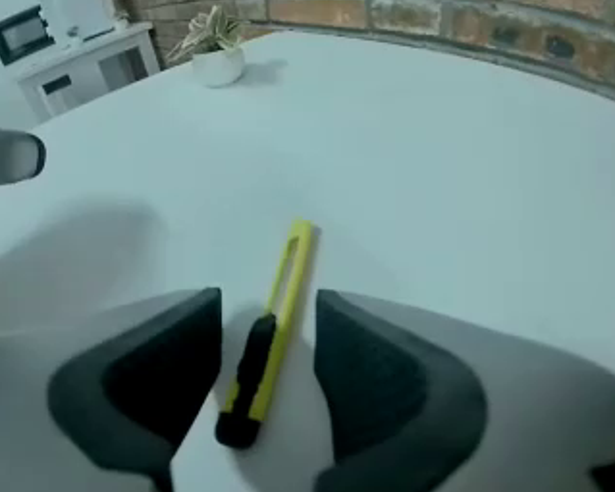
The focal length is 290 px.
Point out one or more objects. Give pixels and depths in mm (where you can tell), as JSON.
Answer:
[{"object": "utility knife", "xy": [265, 325]}, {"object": "white table", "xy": [465, 166], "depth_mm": 170}]

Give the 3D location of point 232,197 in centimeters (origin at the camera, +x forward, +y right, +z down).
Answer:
(17.3, -4.6, -2.8)

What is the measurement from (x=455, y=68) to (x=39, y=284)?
41.7 cm

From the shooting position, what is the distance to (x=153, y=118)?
25.3 cm

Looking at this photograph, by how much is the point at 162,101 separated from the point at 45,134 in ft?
0.553

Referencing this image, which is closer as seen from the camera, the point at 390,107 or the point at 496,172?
the point at 496,172

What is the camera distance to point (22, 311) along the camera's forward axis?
0.451 ft

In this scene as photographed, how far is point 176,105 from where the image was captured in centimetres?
26.8

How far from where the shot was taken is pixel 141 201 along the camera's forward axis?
0.177 m

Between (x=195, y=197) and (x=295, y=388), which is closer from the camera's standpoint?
(x=295, y=388)

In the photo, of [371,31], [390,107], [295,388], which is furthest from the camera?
[371,31]

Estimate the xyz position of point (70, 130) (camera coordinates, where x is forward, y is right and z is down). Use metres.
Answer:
(0.260, -0.282, -0.120)

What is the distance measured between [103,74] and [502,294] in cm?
204.1

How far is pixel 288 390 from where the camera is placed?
11.5 centimetres

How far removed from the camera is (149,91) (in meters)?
0.304

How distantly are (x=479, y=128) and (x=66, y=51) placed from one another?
127.8cm

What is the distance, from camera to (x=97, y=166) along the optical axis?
20.7 centimetres

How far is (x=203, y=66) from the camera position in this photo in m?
0.256
